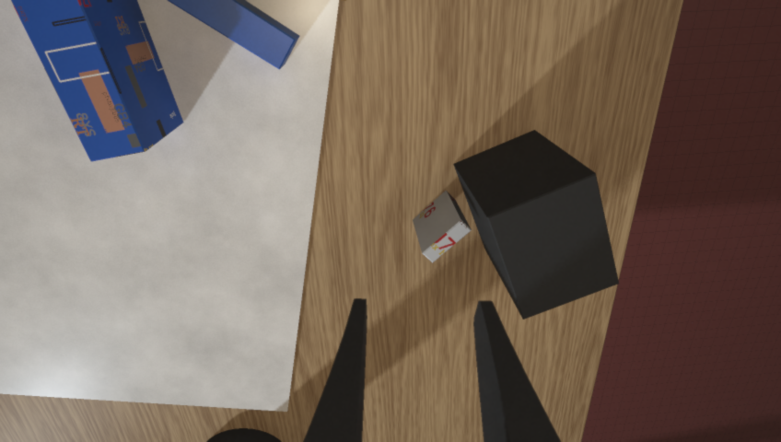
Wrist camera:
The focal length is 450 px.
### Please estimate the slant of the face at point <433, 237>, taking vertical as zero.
1°.

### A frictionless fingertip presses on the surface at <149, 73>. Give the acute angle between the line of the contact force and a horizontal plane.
0°.

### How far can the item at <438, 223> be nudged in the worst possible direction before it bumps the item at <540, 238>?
8 mm.

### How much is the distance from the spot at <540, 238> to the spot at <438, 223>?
79 mm.

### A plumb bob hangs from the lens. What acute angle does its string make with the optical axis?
27°.

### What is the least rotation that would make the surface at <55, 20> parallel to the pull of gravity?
90°.

